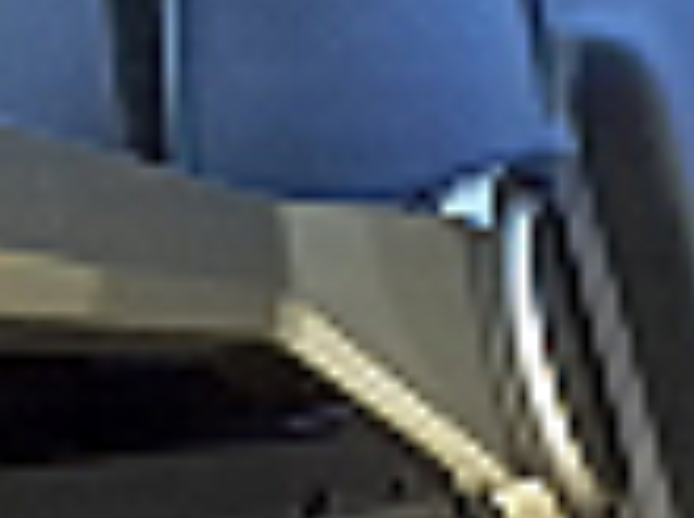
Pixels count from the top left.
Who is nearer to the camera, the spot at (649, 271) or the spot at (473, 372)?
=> the spot at (473, 372)
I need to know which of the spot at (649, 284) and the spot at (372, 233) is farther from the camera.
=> the spot at (649, 284)
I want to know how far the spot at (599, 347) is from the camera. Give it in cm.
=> 35 cm
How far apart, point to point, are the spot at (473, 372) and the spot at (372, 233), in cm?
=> 5 cm
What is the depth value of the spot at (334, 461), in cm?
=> 28 cm
